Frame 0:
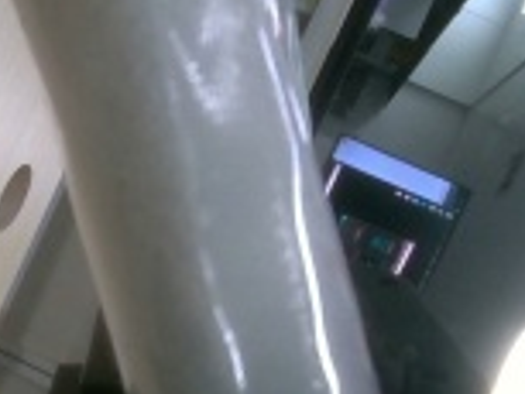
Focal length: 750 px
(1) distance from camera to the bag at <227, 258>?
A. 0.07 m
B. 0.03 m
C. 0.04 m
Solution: A. 0.07 m
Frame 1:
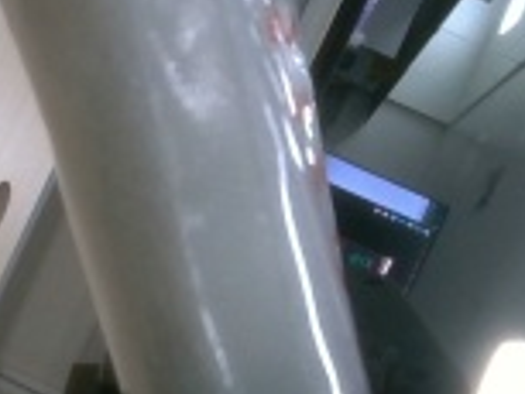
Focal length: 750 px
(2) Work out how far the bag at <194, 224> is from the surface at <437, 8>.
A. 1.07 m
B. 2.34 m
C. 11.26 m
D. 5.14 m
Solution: B. 2.34 m
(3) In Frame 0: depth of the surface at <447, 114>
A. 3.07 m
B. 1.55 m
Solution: A. 3.07 m
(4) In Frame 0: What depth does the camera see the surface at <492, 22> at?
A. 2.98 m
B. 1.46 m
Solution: A. 2.98 m
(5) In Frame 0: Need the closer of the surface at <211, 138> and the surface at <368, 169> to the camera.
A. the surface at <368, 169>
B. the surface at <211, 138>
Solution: B. the surface at <211, 138>
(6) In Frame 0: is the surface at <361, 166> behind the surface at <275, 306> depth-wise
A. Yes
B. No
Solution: A. Yes
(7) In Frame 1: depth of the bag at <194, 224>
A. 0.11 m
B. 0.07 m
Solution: B. 0.07 m
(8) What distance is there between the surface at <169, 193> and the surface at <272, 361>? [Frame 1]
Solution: 0.02 m
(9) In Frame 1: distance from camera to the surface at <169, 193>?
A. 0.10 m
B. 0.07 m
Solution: B. 0.07 m
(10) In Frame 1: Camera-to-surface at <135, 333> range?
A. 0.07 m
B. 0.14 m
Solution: A. 0.07 m
